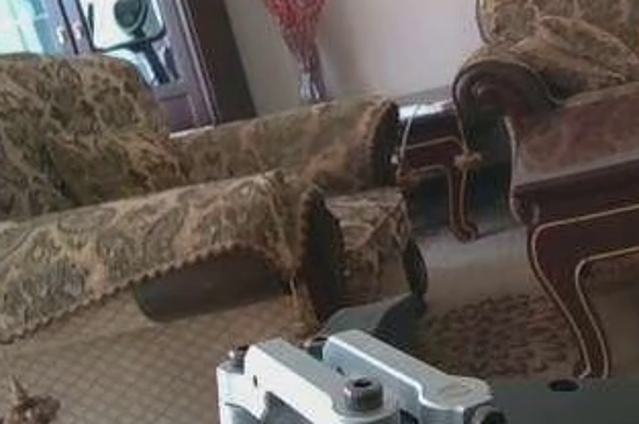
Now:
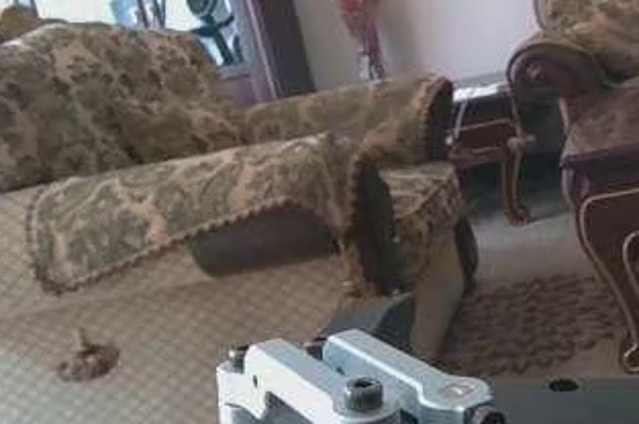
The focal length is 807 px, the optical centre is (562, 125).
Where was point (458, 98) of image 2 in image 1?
[403, 117]
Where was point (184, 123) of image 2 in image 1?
[122, 157]
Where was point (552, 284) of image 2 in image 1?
[502, 305]
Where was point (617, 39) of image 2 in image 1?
[561, 55]
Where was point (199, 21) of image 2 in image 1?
[128, 36]
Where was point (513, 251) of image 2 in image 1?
[462, 270]
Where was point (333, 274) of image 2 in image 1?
[283, 313]
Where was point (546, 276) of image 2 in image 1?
[496, 296]
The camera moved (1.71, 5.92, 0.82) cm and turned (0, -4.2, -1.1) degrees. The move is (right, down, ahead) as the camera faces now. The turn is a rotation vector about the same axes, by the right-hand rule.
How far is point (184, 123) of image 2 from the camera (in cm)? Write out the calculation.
Same point in image 1: (122, 157)
Lens distortion: small
Corrected for the turn = (122, 157) rotated by (0, 4.2, 1.1) degrees = (195, 148)
Disparity in y = 148 - 123 = 25 px
Pixels from centre = 148 - 125 = 23 px
Depth = (focal length * move down - pixels from centre * move ahead) / disparity = (807 * 5.92 - 23 * 0.82) / 25 = (4777.44 - 18.86) / 25 = 4758.58 / 25 = 190.3 cm
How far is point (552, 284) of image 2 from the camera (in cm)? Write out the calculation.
Same point in image 1: (502, 305)
Lens distortion: small
Corrected for the turn = (502, 305) rotated by (0, 4.2, 1.1) degrees = (558, 304)
Disparity in y = 304 - 284 = 20 px
Pixels from centre = 304 - 125 = 179 px
Depth = (focal length * move down - pixels from centre * move ahead) / disparity = (807 * 5.92 - 179 * 0.82) / 20 = (4777.44 - 146.78) / 20 = 4630.66 / 20 = 231.5 cm
